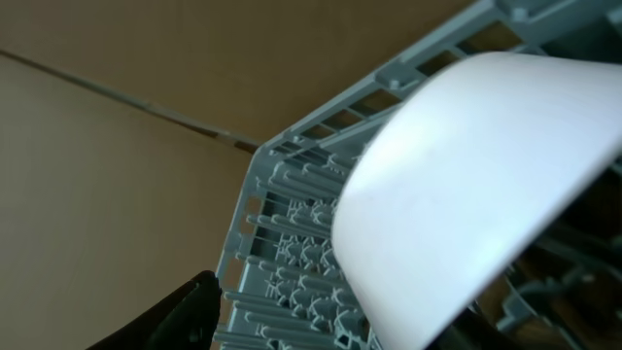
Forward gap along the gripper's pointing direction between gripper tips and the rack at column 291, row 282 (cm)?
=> About 24.7 centimeters, forward only.
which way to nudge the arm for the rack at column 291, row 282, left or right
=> For the rack at column 291, row 282, it's left.
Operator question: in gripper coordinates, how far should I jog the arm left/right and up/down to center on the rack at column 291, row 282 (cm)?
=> Move the gripper 2.8 centimeters to the left and 24.3 centimeters down.
